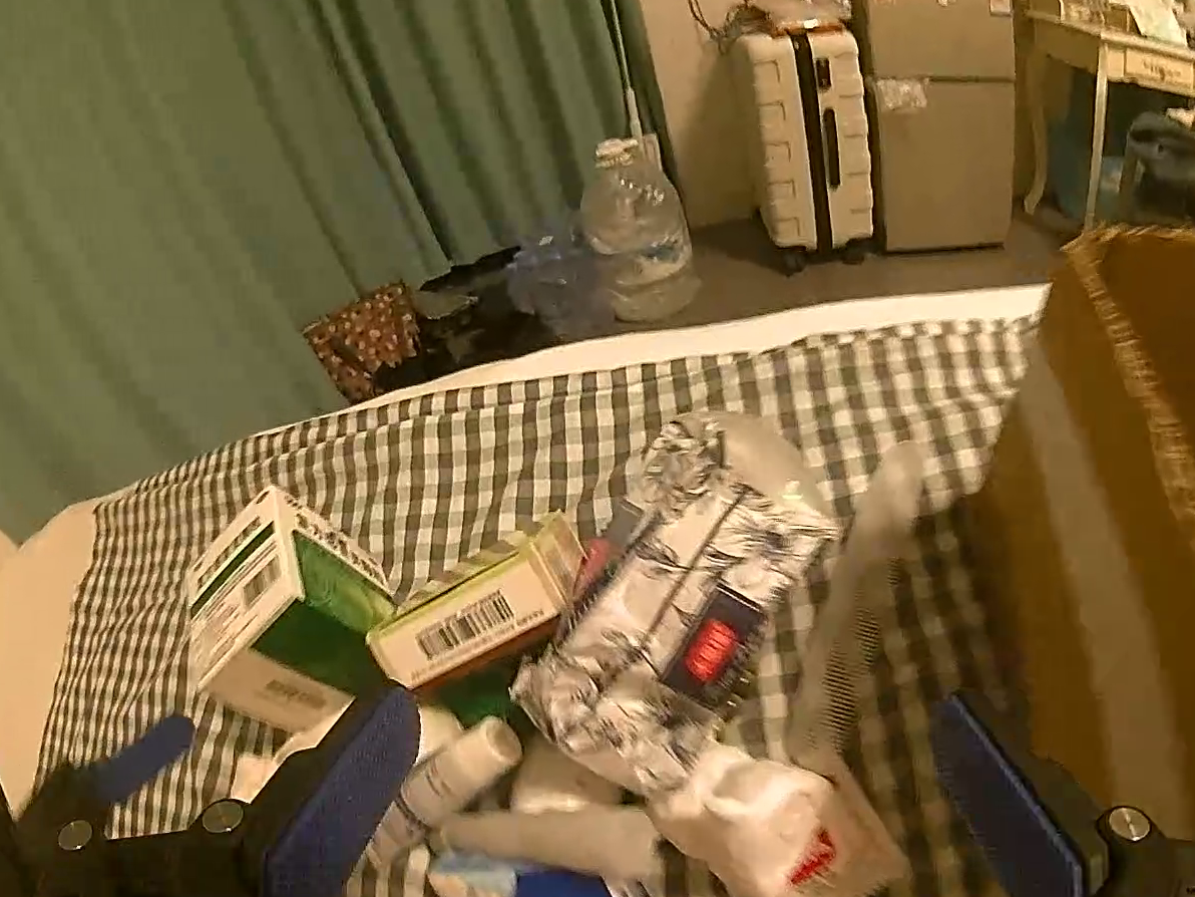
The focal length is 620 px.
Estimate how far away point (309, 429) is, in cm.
39.9
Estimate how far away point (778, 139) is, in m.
1.25
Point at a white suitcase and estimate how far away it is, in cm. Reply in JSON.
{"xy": [798, 81], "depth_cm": 113.0}
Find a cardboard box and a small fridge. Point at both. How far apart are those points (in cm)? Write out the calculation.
Cardboard box: at (497, 597), depth ≈ 20.0 cm
Small fridge: at (937, 31), depth ≈ 101.6 cm
Difference across the image ≈ 129.6 cm
Depth difference = 101.6 - 20.0 = 81.6 cm
Distance = √(difference across the image² + depth difference²) = √(129.6² + 81.6²) = 153.1 cm
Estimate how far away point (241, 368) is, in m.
1.01
